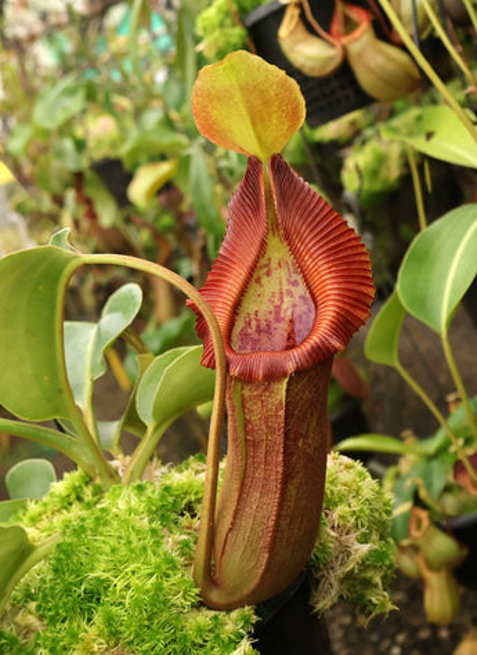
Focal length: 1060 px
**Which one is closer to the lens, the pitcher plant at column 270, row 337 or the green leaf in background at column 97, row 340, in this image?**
the pitcher plant

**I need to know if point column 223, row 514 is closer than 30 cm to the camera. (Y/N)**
N

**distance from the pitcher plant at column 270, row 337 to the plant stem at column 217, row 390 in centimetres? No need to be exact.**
roughly 4 cm

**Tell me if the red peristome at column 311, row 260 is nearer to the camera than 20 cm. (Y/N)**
N

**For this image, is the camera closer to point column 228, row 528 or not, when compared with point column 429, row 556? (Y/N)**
Y

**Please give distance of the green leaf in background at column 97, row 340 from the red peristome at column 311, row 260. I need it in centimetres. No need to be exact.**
Estimated: 13 cm.

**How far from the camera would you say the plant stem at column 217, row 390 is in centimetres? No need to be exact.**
Roughly 37 cm from the viewpoint.

